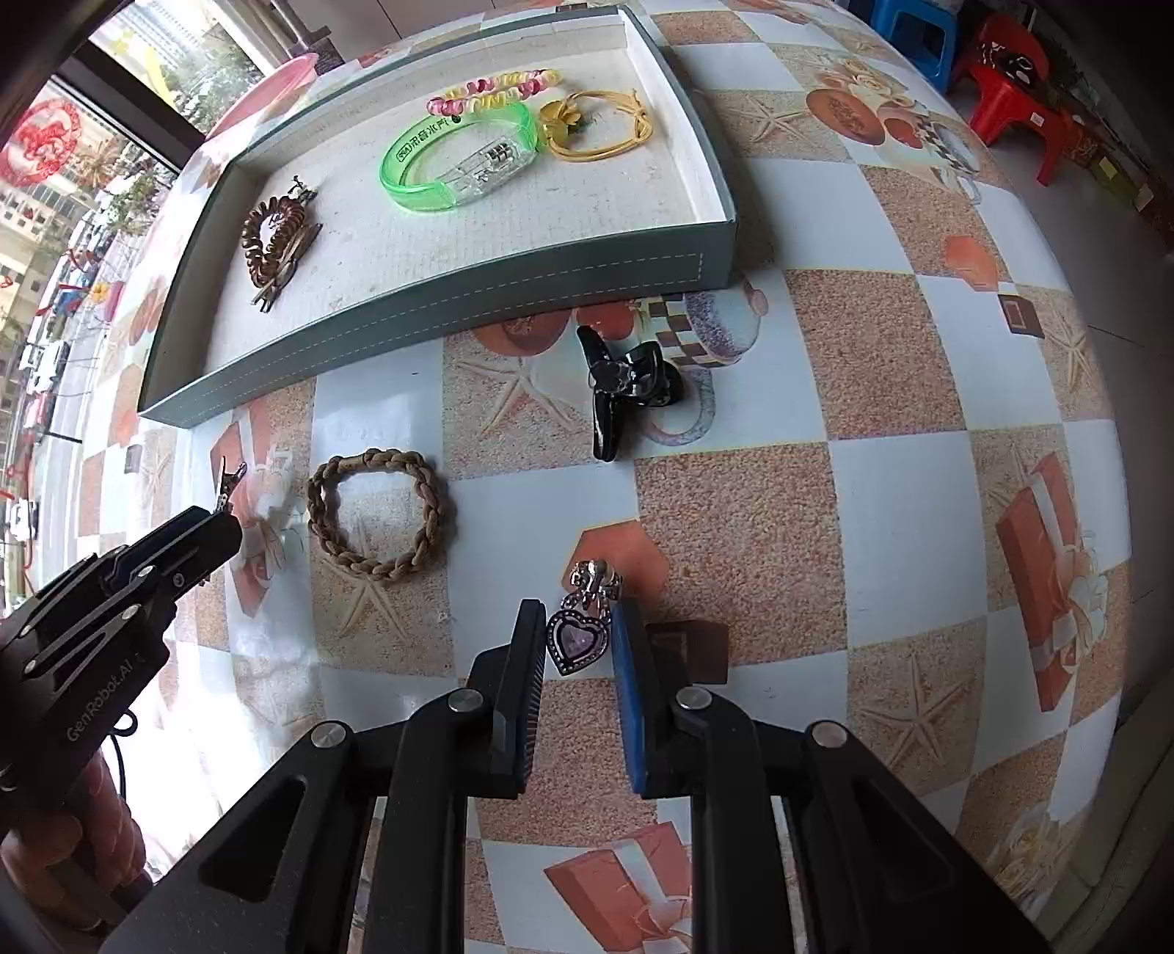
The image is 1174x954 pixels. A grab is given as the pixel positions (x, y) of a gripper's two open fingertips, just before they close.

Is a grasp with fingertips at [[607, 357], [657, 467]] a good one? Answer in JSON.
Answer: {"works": false, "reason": "finger_hits_object"}

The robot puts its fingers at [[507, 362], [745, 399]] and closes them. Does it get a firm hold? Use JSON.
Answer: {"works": true}

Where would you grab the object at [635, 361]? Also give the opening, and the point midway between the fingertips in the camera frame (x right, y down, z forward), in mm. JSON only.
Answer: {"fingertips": [[558, 401], [701, 376]], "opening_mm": 45, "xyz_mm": [17, -35, 135]}

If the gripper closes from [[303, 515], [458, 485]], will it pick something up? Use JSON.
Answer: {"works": true}

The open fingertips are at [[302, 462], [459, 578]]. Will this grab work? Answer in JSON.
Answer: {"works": true}

